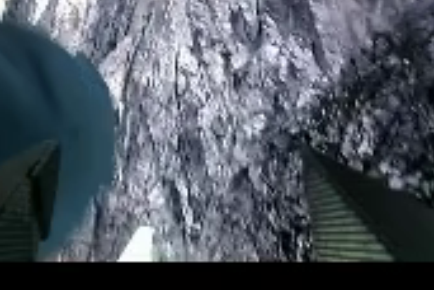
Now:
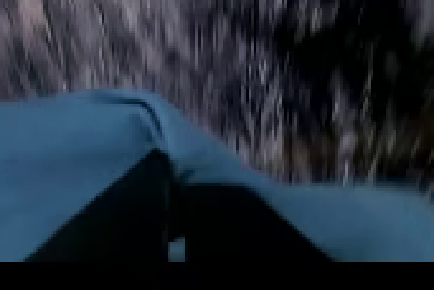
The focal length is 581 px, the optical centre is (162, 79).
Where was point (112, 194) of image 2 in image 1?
on the gripper
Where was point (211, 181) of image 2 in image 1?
on the gripper
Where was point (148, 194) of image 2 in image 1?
on the gripper
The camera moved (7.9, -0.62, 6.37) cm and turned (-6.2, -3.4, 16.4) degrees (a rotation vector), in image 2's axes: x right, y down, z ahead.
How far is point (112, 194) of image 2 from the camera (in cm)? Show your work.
Same point in image 1: it moves with the camera, so can't triangulate
Estimated depth ≈ 14.8 cm
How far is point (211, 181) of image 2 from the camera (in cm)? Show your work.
Same point in image 1: it moves with the camera, so can't triangulate
Estimated depth ≈ 15.8 cm
